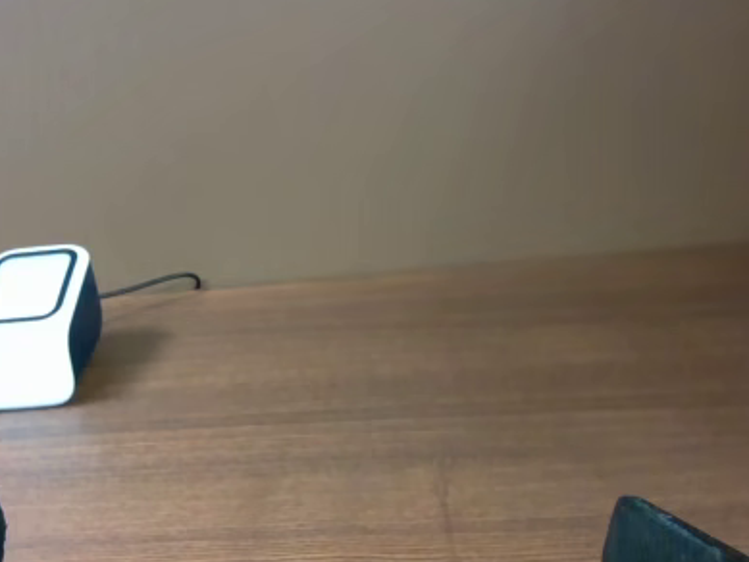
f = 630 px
(1) 10 centimetres forward along the gripper axis — would that still leave it short of the boxy white scanner near (25,337)?
Solution: yes
(2) Which direction, left or right, aligns the end effector with the boxy white scanner near (25,337)? Reply in plain English.
Solution: The boxy white scanner near (25,337) lies to the gripper's left.
